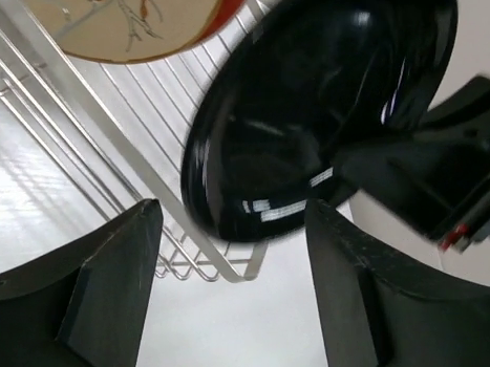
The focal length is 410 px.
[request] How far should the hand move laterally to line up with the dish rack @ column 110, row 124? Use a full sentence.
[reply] Compared with the fingertips, the dish rack @ column 110, row 124 sits off to the side by 2.8 inches left.
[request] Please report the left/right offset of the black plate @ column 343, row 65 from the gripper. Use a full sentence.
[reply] In the left-right direction, the black plate @ column 343, row 65 is displaced from the claw by 2.1 inches right.
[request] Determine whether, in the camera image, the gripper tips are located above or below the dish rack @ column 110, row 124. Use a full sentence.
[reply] In the camera image, the gripper tips are below the dish rack @ column 110, row 124.
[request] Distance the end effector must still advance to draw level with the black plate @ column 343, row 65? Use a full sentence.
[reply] Counting only the direction the gripper points, the black plate @ column 343, row 65 is ahead of the jaw tips by 3.3 inches.
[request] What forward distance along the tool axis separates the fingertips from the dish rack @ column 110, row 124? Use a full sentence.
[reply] Moving straight along its axis, the tool tip reaches the level of the dish rack @ column 110, row 124 after 3.2 inches.
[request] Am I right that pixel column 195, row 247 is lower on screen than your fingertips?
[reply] Yes.
